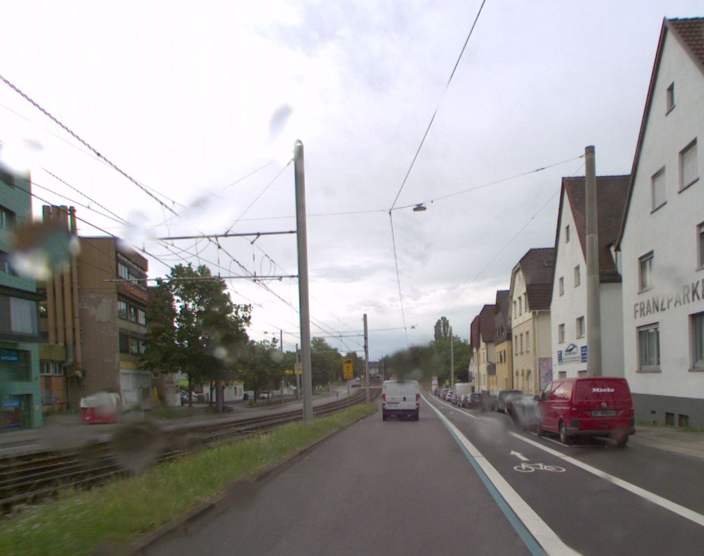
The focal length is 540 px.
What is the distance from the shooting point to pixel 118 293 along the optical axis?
5217 cm

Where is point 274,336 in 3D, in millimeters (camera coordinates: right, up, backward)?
(-10920, -8450, -78405)

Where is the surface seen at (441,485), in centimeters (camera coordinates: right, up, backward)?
(147, -331, -833)

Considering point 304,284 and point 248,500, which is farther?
point 304,284

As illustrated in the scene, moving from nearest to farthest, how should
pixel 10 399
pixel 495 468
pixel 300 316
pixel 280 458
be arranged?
pixel 495 468 < pixel 280 458 < pixel 300 316 < pixel 10 399

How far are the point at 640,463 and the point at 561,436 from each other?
4.85m

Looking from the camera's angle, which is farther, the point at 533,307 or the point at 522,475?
the point at 533,307

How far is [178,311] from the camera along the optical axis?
5414cm

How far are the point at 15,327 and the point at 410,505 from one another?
119 ft

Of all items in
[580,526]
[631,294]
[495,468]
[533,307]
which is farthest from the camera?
[533,307]

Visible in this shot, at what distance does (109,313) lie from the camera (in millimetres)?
50818

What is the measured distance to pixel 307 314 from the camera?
20211mm

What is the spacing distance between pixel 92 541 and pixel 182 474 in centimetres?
390

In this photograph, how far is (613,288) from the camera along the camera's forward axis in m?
26.4

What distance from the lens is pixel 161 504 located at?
6565 mm

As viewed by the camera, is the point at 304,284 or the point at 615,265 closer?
the point at 304,284

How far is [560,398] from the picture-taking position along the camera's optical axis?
15.5 meters

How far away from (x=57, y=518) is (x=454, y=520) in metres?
4.24

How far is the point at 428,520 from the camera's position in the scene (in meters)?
6.09

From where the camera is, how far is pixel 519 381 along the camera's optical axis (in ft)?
160

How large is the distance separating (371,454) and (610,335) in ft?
59.1

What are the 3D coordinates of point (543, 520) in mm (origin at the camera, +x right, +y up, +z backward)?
(2242, -2751, -5787)

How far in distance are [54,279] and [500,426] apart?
42734 mm
